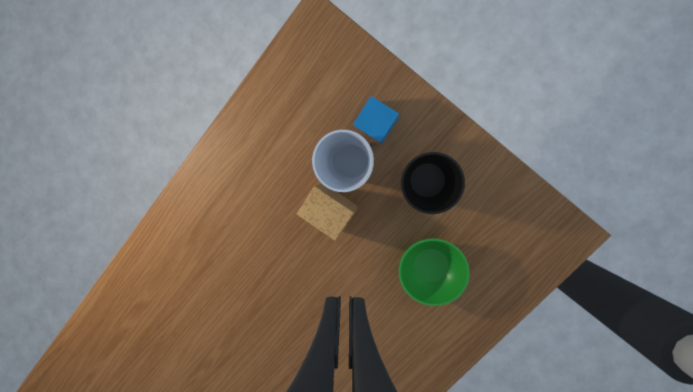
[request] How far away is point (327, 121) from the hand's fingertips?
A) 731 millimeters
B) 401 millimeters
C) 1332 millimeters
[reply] B) 401 millimeters
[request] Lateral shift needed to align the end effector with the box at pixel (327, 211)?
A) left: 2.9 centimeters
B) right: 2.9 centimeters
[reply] A) left: 2.9 centimeters
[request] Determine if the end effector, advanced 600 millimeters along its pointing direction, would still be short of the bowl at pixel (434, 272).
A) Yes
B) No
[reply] B) No
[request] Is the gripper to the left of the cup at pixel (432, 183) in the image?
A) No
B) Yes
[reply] B) Yes
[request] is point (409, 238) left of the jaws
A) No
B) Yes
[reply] A) No
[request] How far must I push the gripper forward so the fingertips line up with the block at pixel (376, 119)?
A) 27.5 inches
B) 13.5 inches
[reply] B) 13.5 inches
